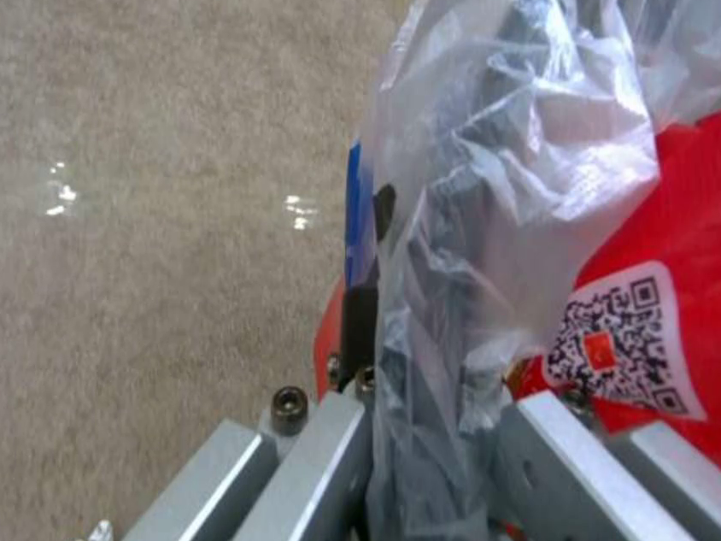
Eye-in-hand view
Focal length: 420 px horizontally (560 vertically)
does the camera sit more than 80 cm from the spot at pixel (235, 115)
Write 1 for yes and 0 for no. 0
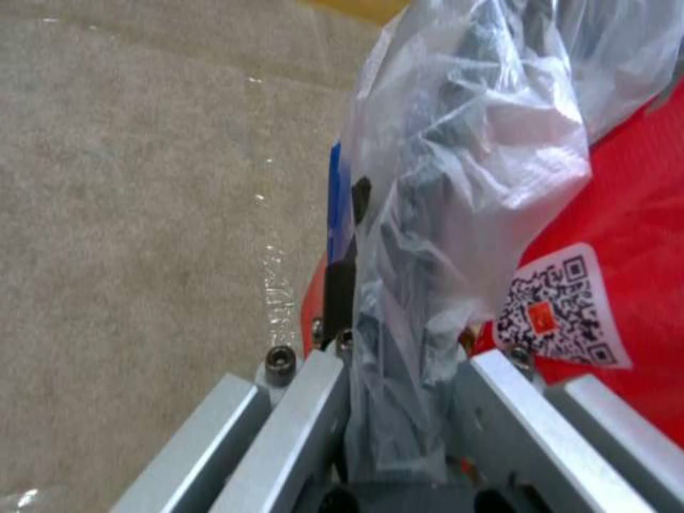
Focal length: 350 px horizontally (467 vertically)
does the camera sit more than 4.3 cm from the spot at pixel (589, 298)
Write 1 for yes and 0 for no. 1
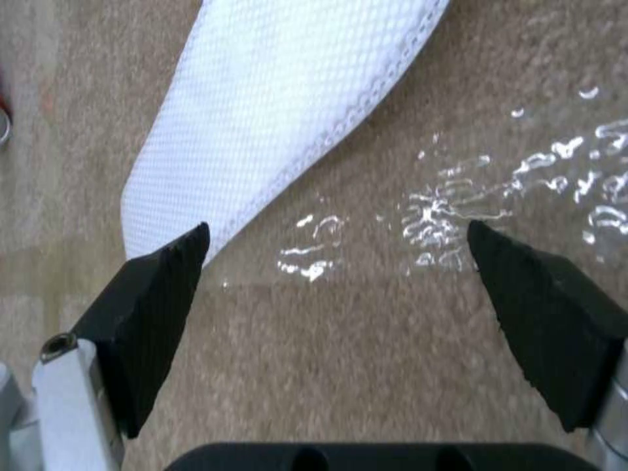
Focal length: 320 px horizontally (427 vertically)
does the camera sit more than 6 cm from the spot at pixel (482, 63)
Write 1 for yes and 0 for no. 1
